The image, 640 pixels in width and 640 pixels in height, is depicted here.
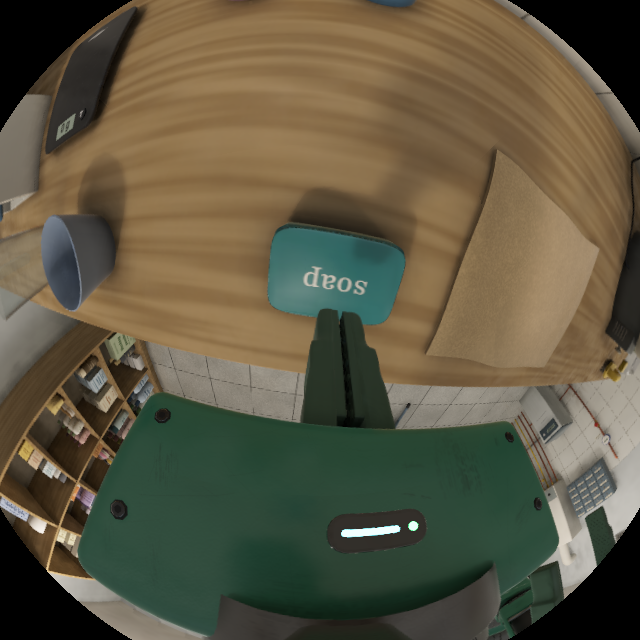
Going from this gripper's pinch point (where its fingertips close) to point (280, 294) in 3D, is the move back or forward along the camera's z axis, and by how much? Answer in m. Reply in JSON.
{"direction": "forward", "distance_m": 0.026}

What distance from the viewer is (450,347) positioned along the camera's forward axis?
23.7 cm

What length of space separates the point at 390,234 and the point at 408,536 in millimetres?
201

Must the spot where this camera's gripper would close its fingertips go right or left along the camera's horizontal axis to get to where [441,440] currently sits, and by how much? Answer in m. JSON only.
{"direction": "right", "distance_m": 0.020}

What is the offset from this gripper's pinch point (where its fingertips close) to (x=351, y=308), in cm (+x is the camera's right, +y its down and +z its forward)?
(1.5, -0.4, 3.1)

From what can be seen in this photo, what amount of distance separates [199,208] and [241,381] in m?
1.50

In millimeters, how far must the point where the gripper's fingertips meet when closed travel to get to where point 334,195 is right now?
101

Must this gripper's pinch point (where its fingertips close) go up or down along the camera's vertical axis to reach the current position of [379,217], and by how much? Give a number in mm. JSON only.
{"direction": "up", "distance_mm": 83}

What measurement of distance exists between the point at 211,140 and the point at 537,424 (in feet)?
9.42

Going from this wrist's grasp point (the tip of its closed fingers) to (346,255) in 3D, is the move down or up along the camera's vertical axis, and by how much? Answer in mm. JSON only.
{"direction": "up", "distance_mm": 41}

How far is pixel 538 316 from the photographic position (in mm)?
211

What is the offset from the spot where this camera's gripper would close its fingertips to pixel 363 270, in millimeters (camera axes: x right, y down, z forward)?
(22, -31, 15)

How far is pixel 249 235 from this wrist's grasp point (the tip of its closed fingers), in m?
0.11

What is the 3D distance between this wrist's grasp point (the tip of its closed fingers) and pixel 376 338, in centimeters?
10.9

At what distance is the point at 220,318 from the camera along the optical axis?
231mm

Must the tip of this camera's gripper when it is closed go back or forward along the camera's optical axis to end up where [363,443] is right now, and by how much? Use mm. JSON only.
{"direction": "back", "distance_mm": 103}

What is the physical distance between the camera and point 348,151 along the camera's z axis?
14.7 cm

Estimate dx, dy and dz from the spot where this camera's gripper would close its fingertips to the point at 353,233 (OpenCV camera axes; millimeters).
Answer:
(17, -64, 25)

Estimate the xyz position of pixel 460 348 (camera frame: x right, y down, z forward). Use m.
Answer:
(0.174, 0.035, 0.238)

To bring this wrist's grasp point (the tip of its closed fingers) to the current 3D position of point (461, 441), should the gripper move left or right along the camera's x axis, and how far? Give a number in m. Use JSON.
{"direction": "right", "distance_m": 0.027}
